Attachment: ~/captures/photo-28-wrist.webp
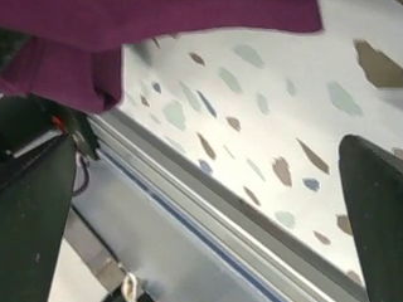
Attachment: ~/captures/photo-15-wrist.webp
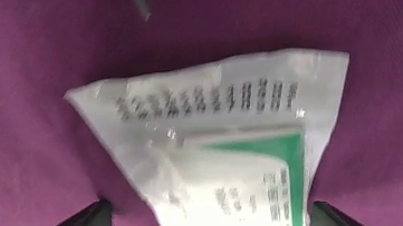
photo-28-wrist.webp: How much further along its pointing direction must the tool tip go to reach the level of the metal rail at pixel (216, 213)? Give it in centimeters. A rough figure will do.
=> 7 cm
